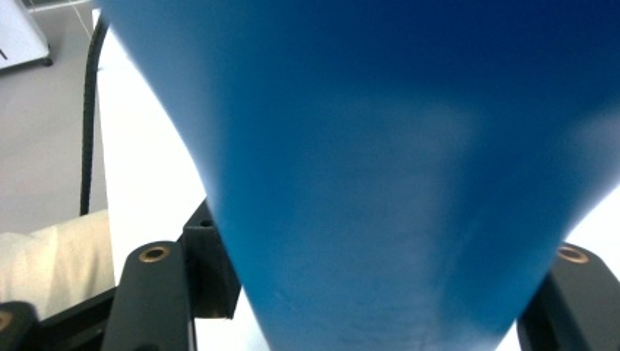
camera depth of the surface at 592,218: 18.2 centimeters
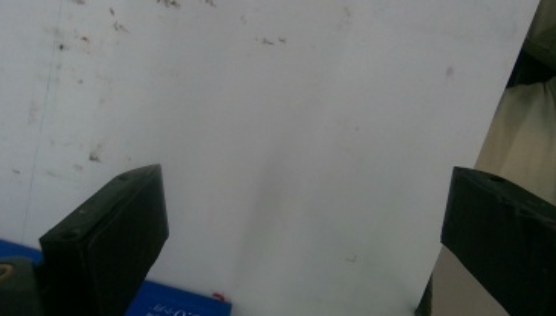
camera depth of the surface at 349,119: 22.5 centimeters
